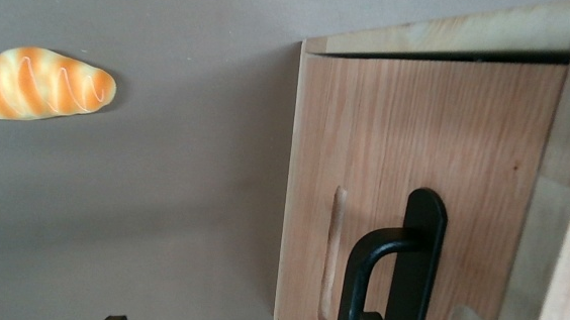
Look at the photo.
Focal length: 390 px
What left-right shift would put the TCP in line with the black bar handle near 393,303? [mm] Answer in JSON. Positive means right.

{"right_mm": 76}

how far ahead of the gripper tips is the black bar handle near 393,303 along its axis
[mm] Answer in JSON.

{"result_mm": 36}

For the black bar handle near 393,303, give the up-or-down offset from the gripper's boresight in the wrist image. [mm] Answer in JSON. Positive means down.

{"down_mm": 20}

